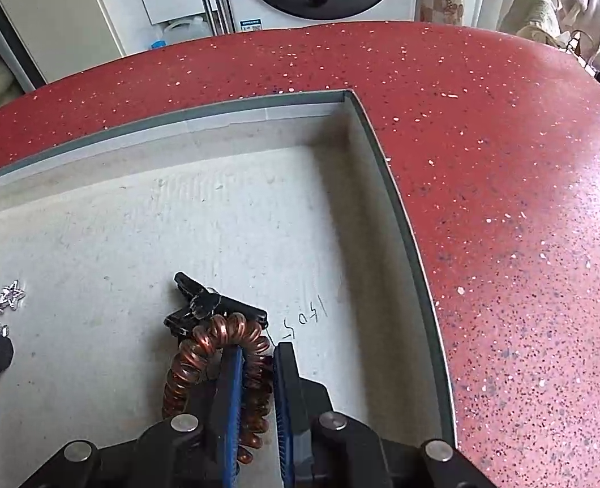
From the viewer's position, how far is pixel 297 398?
0.081 m

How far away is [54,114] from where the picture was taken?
0.244 metres

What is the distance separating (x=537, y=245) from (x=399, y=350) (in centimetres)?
10.3

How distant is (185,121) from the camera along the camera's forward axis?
6.42 inches

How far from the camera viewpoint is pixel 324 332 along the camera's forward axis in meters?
0.133

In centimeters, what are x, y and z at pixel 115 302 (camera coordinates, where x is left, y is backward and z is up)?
(8.5, -14.3, -2.6)

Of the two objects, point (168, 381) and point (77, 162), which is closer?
point (168, 381)

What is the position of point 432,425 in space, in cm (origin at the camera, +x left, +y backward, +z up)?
(-4.4, -9.4, -5.6)

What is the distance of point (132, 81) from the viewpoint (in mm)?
251

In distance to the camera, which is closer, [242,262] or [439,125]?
[242,262]

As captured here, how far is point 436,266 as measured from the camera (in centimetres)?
15.1

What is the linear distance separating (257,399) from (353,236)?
82 mm

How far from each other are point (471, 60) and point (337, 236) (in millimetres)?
224

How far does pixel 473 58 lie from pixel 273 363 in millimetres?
295

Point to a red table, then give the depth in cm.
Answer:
(518, 220), 16.2 cm

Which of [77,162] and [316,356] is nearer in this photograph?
[316,356]

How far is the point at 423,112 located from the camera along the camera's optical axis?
0.673 ft

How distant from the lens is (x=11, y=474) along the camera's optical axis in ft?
0.313
